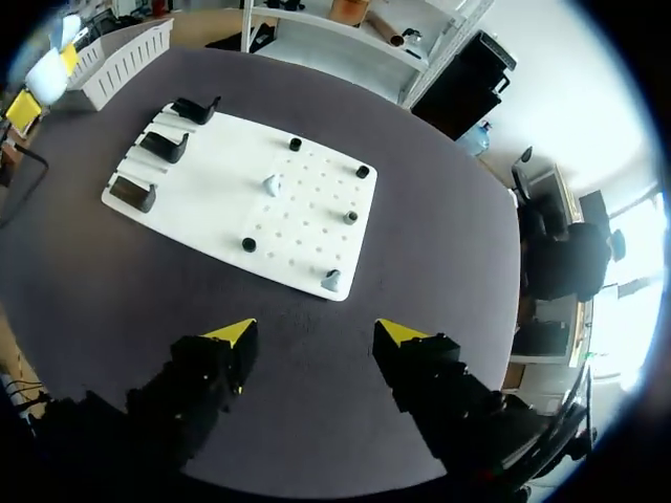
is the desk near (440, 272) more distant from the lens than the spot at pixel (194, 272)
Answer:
Yep
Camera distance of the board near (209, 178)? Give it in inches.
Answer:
About 8 inches
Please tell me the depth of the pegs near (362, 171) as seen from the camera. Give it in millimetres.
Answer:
About 234 millimetres
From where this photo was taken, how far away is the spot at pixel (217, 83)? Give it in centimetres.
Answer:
About 24 centimetres
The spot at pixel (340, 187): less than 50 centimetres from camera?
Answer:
Yep
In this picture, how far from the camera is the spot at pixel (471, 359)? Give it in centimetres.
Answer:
About 24 centimetres
